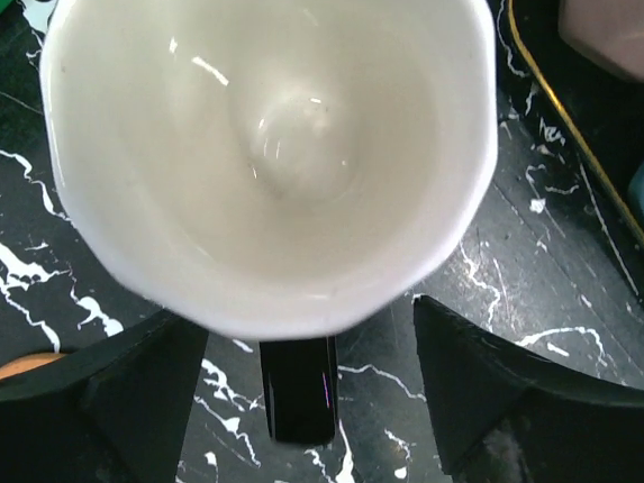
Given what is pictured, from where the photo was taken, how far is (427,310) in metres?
0.131

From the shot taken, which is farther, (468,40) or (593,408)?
(468,40)

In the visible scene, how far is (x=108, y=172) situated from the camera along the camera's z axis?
0.084 meters

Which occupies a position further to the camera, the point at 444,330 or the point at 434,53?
the point at 444,330

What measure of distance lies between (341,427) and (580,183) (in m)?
0.150

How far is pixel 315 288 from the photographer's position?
3.35 inches

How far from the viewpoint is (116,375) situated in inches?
3.26

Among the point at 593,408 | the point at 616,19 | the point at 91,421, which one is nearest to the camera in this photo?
the point at 593,408

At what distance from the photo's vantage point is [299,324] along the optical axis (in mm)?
81

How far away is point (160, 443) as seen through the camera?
106mm

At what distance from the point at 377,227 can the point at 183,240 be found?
0.131ft

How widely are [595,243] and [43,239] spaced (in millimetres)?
246

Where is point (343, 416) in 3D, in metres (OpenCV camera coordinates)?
(0.010, 0.081, 0.201)

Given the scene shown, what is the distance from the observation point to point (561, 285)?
19.1cm

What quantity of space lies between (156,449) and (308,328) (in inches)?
2.17

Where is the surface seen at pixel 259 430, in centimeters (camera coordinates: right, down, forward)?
(-3.0, 9.0, 20.4)

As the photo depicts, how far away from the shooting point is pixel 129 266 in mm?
81

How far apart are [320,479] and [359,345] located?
6.9 cm

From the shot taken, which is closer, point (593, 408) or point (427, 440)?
point (593, 408)

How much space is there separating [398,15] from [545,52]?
0.125 metres

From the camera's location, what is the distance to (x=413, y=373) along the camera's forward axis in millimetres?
198

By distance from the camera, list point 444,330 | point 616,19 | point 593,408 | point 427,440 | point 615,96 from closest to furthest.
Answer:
point 593,408 → point 444,330 → point 616,19 → point 615,96 → point 427,440

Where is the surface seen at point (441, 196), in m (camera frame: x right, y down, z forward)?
(0.022, -0.008, 0.082)
